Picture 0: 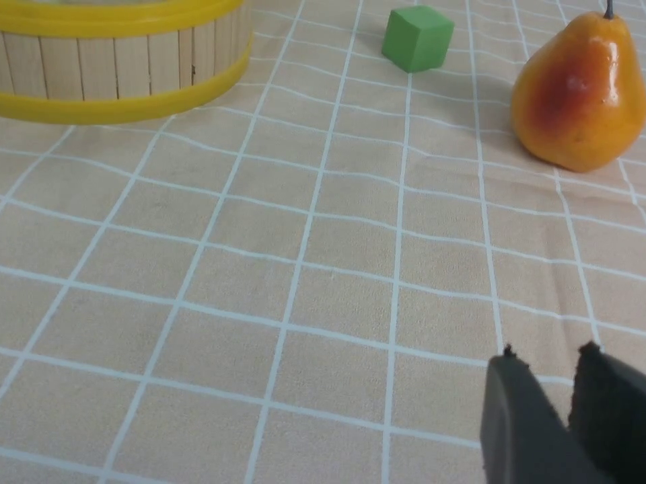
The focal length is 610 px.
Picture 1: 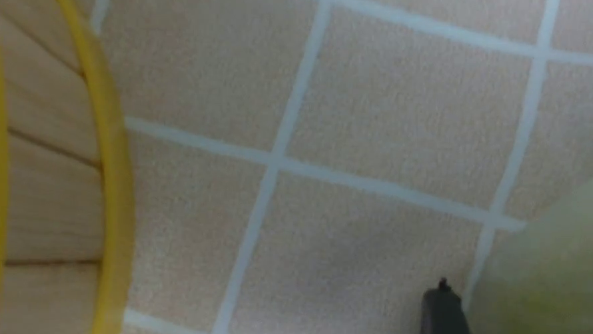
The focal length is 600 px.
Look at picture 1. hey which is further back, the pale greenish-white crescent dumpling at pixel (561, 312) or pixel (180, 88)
Pixel (180, 88).
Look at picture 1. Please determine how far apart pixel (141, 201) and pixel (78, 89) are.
2.8 cm.
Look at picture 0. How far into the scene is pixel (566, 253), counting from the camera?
33.7 cm.
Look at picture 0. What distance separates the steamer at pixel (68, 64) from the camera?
32.8 cm.
